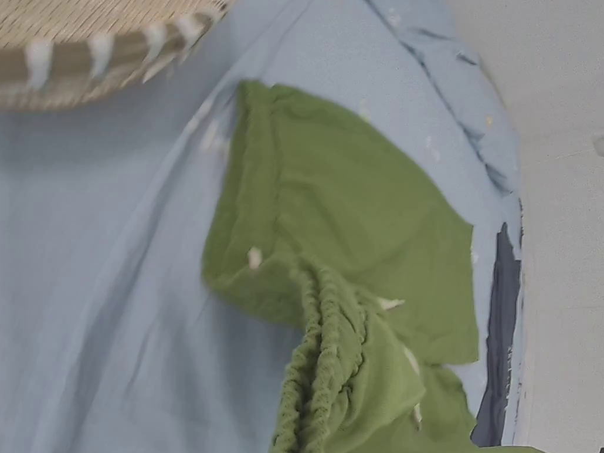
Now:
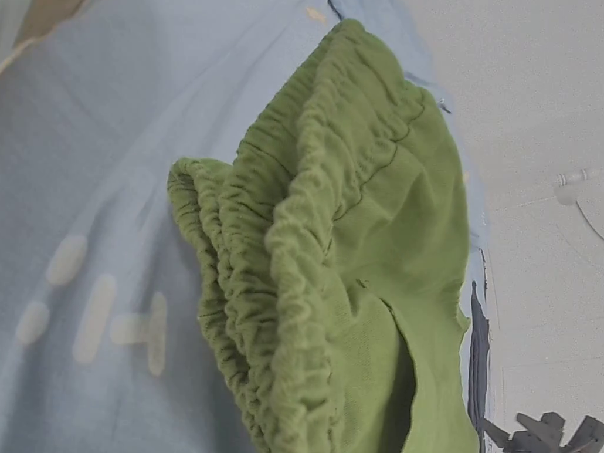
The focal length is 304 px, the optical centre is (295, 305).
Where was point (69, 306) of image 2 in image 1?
[202, 131]
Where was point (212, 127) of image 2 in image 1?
[262, 69]
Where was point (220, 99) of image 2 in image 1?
[265, 55]
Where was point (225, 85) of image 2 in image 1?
[268, 47]
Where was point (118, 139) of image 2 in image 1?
[218, 72]
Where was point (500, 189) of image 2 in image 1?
[540, 141]
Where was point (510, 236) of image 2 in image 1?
[548, 186]
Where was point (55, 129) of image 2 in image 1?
[192, 66]
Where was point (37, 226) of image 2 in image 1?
[190, 100]
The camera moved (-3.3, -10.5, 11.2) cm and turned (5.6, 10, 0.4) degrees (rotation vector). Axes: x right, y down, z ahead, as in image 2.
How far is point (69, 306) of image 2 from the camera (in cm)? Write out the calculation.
Same point in image 1: (202, 131)
Lens distortion: too large to triangulate
Depth by eye ≈ 7.7 cm
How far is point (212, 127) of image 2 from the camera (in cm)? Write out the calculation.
Same point in image 1: (262, 69)
Lens distortion: too large to triangulate
Depth by eye ≈ 13.2 cm
